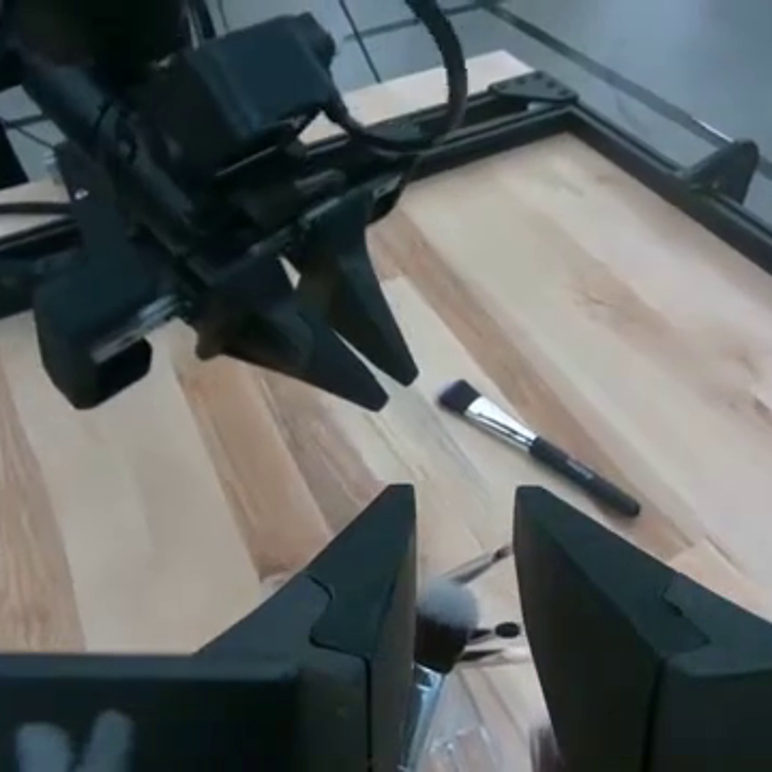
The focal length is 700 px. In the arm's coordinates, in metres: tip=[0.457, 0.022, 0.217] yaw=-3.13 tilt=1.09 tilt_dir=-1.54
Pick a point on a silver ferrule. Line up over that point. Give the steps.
Silver ferrule: pixel (485, 414)
Spot straight below the gripper: below the picture
Gap right in the picture ≈ 0.029 m
Gap up in the picture ≈ 0.199 m
Picture right, in the arm's axes = (cos(yaw), sin(yaw)) = (cos(-3.13), sin(-3.13)) = (-1.000, -0.012)
Picture up, in the arm's axes = (-sin(yaw), cos(yaw)) = (0.012, -1.000)
Move = gap right · picture right + gap up · picture up = 0.029 · (-1.000, -0.012) + 0.199 · (0.012, -1.000) = (-0.027, -0.199) m
Goal = tip + move = (0.457, 0.022) + (-0.027, -0.199) = (0.430, -0.177) m
Distance to move = √((-0.027)² + (-0.199)²) = 0.201 m
Lined up before the move (within 0.02 m)? 0.201 ≥ 0.02, so no
